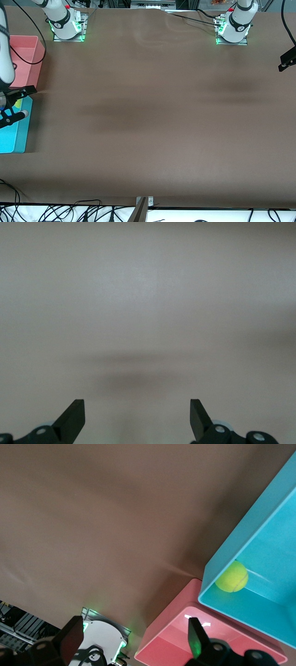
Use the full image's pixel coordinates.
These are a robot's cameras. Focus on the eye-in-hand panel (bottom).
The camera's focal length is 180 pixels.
**Question:** How should the TCP move, along its own three axes, to reach the blue bin at (270, 543)? Measure in inches. Leave out the unit. Use signs: + is right and down and forward.
**Answer:** 10.6, -2.4, 8.4

